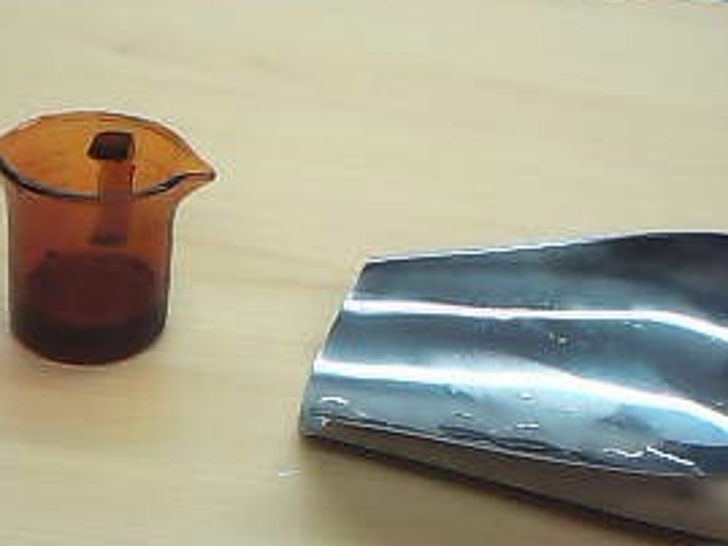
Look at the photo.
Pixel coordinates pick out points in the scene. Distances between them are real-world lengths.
A straight line from the spot at (412,293) to the spot at (447,544) would be 91 millimeters long.
distance from the spot at (650,371) to the spot at (223,39) is roughly 327 millimeters
From where the picture was taken, the spot at (447,544) is about 339 millimeters away.
From the viewpoint of this photo, the spot at (131,139) is 397 millimeters away.
The spot at (412,293) is at a depth of 401 millimeters.
Measured from the camera, the spot at (223,39) sits behind the spot at (702,423) by 257 millimeters.
